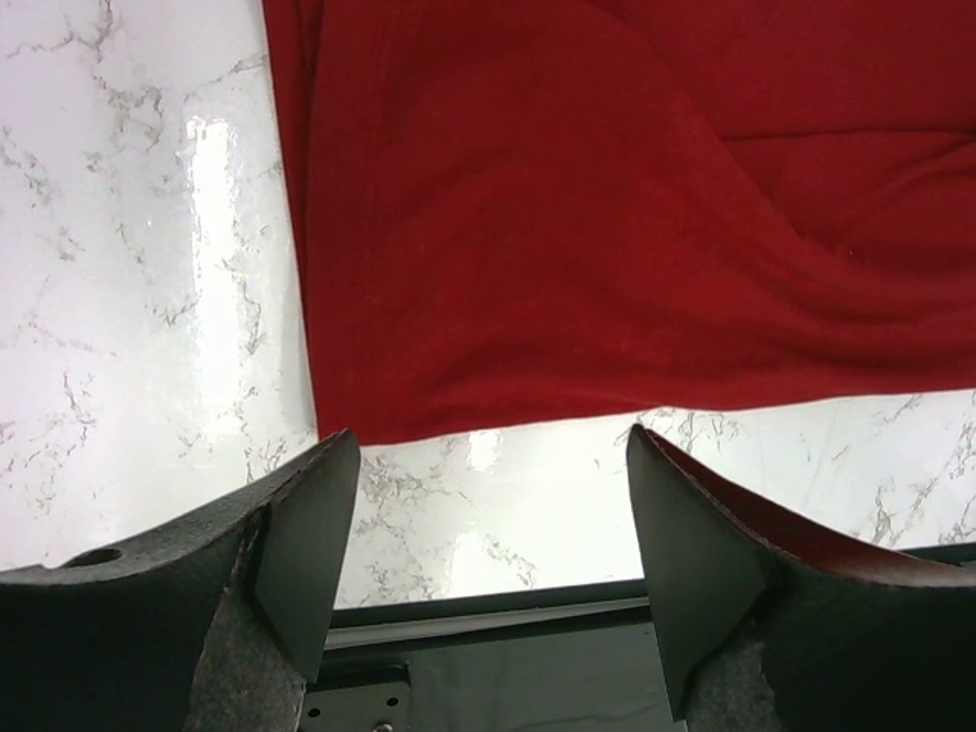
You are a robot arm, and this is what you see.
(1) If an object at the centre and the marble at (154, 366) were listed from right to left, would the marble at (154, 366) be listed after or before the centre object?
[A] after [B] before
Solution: [A]
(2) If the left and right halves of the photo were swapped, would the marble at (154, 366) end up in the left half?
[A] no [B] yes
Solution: [A]
